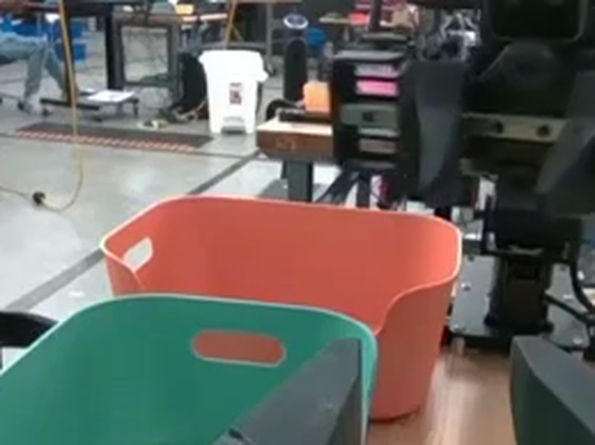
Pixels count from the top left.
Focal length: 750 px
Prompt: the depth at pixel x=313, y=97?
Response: 2.041 m

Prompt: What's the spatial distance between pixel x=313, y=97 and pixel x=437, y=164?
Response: 1.785 m

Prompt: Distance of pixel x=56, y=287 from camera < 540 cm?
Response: yes

